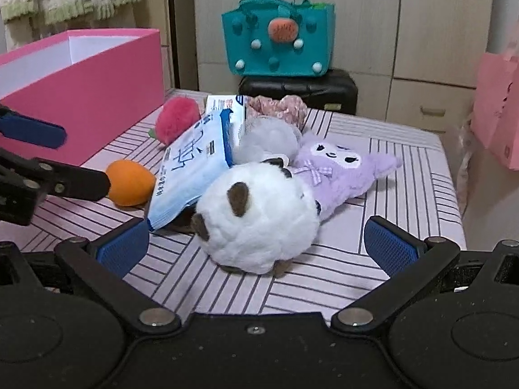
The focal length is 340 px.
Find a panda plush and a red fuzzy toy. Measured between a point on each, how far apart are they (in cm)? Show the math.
Panda plush: at (256, 219), depth ≈ 17.9 cm
Red fuzzy toy: at (179, 115), depth ≈ 32.8 cm
Gap across the image ≈ 10.3 cm
Depth gap = 32.8 - 17.9 = 14.9 cm
Distance = √(gap across the image² + depth gap²) = √(10.3² + 14.9²) = 18.1 cm
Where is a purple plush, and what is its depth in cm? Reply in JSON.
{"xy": [339, 174], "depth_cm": 26.2}
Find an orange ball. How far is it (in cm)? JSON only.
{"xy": [131, 181], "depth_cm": 25.6}
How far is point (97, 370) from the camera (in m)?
0.042
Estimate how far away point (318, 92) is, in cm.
90.5
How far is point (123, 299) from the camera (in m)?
0.065
